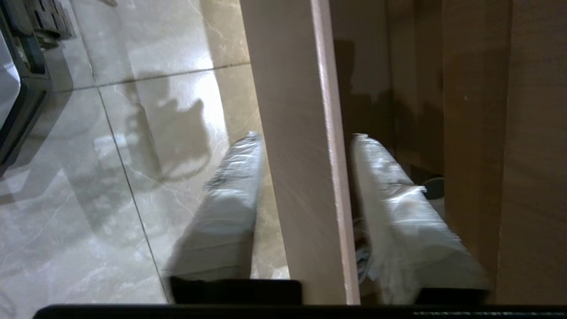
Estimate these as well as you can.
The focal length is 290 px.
### depth of pixel 103,111
Seen from the camera, pixel 103,111 lies at a depth of 23.1 inches.

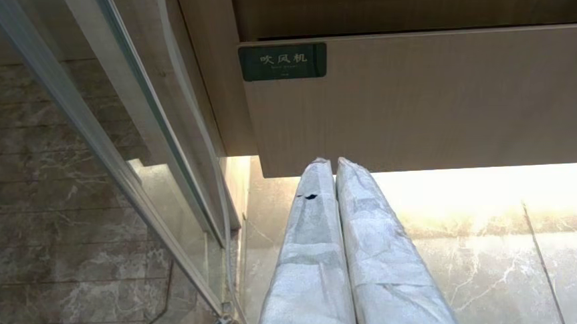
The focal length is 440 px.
### depth of pixel 47,34
Seen from the camera, pixel 47,34 lies at a depth of 10.6 inches.

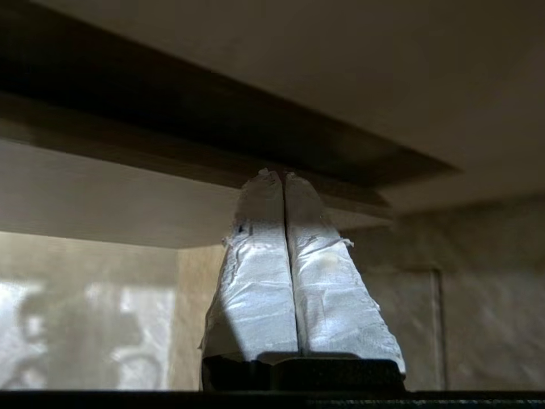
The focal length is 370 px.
### depth of pixel 368,173
Seen from the camera, pixel 368,173 lies at a depth of 6.4 inches.

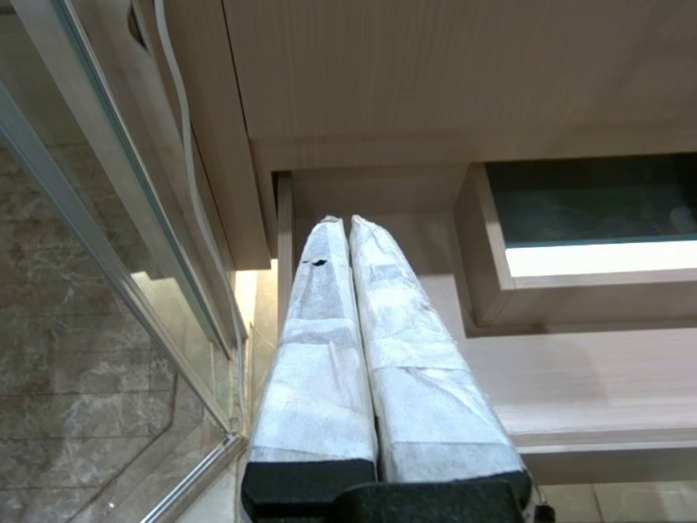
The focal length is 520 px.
### depth of pixel 397,18
Seen from the camera, pixel 397,18 lies at a depth of 16.3 inches.

